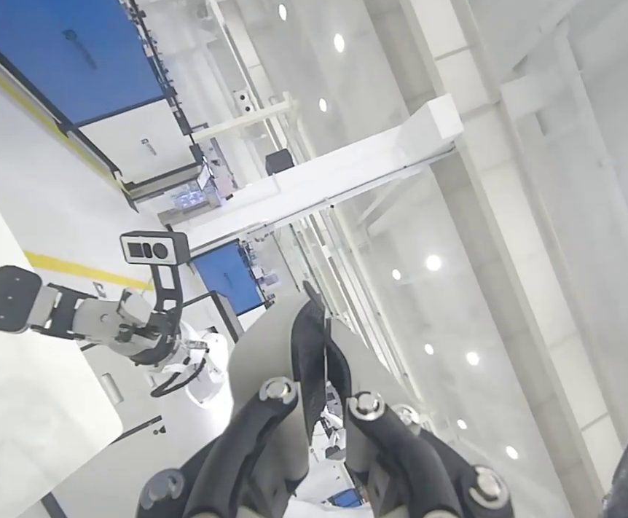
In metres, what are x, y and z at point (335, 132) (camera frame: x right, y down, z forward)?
(0.294, -1.628, 4.703)

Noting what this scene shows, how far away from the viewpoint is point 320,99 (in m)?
4.841

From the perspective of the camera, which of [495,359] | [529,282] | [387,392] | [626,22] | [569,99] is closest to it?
[387,392]

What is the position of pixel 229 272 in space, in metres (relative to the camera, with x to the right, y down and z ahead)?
(-1.109, 0.203, 4.398)

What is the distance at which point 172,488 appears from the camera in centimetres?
6.5

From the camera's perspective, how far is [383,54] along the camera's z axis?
355.3 cm

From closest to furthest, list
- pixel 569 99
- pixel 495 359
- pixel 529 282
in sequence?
1. pixel 569 99
2. pixel 529 282
3. pixel 495 359

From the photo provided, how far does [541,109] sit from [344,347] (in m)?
3.186

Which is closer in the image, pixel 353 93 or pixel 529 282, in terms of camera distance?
pixel 529 282

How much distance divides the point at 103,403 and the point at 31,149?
2196 millimetres

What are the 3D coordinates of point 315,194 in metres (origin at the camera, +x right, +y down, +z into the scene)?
(0.028, -0.705, 3.935)

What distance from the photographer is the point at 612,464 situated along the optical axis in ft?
8.400

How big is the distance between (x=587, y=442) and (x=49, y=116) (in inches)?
201.26

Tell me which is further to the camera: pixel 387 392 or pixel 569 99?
pixel 569 99

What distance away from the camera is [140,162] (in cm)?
359.3

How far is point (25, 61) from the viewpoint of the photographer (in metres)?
2.195

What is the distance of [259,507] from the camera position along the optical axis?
0.069 meters

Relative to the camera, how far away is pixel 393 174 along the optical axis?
151.78 inches

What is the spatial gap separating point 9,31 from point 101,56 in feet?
1.596

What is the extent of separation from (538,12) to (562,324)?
7.498 ft

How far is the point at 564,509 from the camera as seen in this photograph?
3117 mm

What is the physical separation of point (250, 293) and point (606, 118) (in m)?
3.778

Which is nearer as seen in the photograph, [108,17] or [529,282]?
[108,17]
